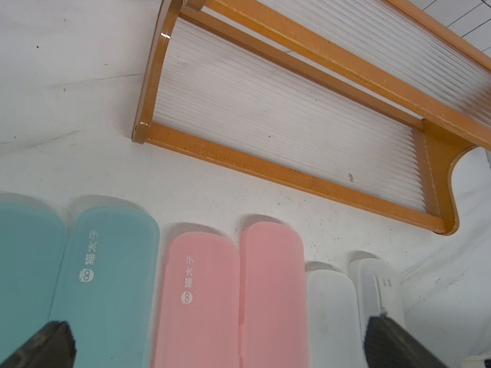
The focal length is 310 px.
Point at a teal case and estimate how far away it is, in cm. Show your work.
Position in the image: (107, 274)
Opposite edges: (51, 315), (149, 323)
Span in pixels = sqrt((149 - 51)^2 + (323 - 315)^2) = 98 px
Real span ≈ 7.5 cm
Distance from the camera = focal length * real span / span in pixels = 310 * 7.5 / 98 = 23.7 cm
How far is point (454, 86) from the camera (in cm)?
34.9
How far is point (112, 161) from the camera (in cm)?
30.1
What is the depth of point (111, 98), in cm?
32.1
